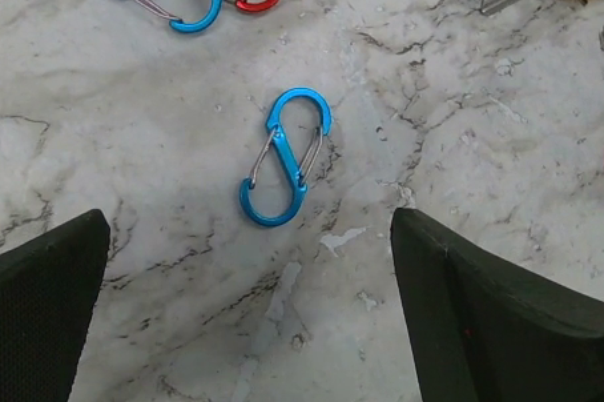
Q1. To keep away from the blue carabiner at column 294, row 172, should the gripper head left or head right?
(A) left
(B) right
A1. A

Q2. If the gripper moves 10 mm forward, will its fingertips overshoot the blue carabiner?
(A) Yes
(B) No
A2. B

